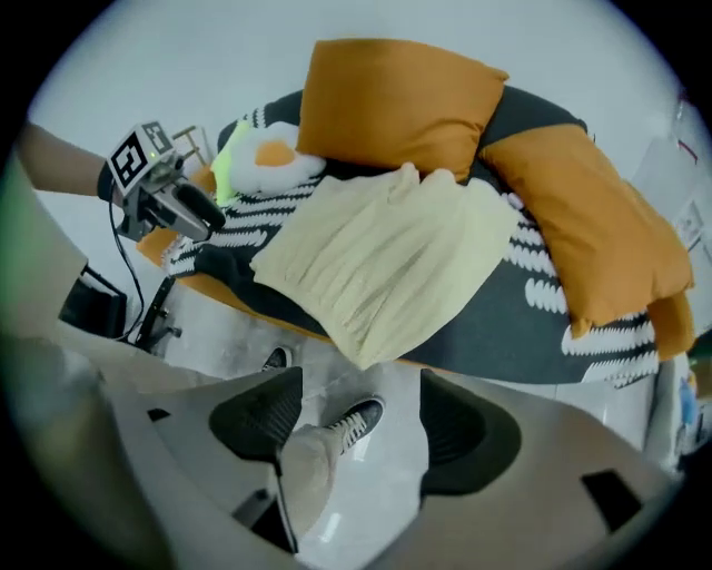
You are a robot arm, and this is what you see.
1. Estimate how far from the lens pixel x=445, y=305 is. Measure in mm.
I'd estimate 227 millimeters.
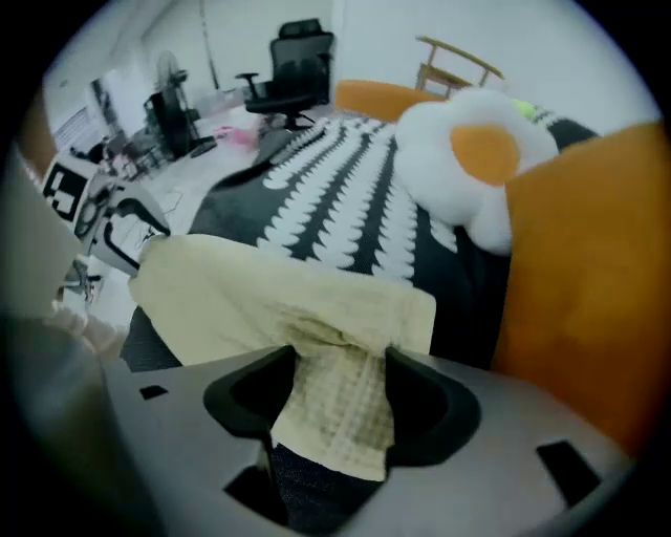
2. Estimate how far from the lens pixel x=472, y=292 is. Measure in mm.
I'd estimate 144 millimeters.
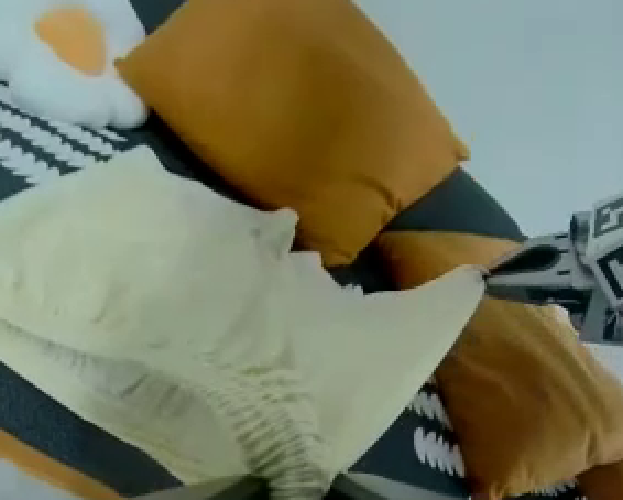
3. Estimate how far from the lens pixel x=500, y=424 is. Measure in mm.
I'd estimate 371 millimeters.
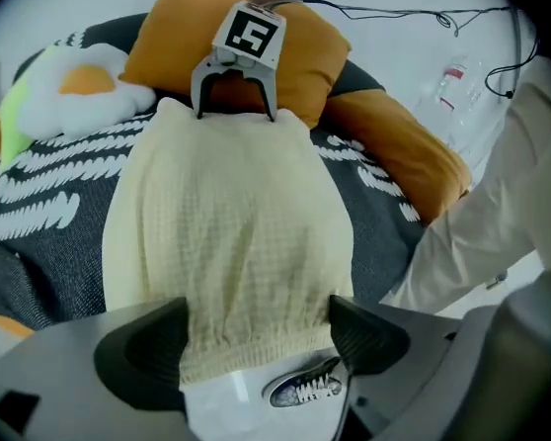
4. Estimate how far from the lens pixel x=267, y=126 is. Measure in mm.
I'd estimate 188 millimeters.
